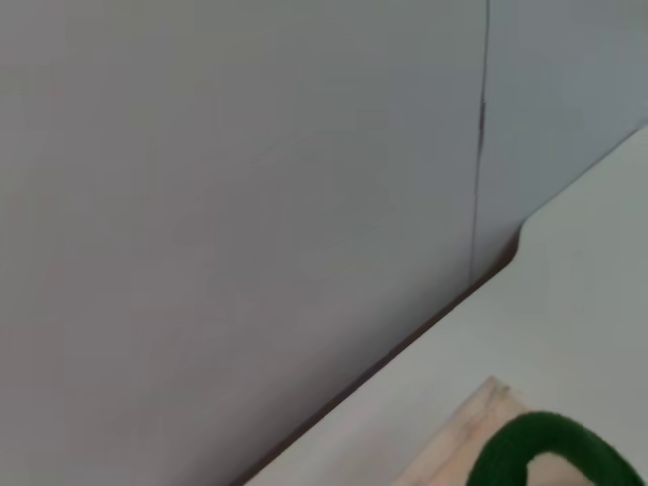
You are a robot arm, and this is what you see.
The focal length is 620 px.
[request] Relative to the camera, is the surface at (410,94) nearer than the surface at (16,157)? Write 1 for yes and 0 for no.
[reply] 0
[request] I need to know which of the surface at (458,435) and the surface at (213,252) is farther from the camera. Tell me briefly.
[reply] The surface at (458,435).
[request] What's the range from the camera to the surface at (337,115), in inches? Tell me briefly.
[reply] 13.2 in from the camera.
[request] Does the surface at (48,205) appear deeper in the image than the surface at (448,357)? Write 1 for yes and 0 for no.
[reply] 0
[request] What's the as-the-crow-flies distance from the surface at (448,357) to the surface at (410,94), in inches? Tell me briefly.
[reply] I'd say 8.2 in.
